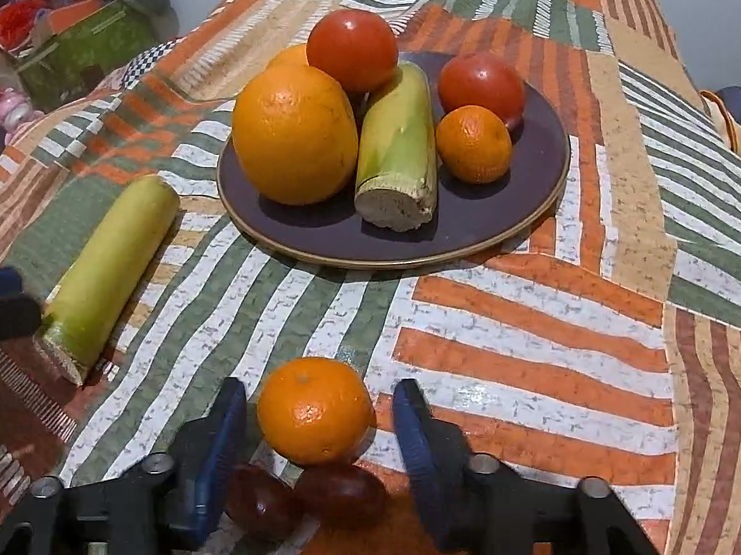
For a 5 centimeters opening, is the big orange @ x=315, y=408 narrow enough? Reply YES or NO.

YES.

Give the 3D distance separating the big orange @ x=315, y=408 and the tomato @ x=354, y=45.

15.8 centimeters.

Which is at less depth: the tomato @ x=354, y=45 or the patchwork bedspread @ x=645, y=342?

The patchwork bedspread.

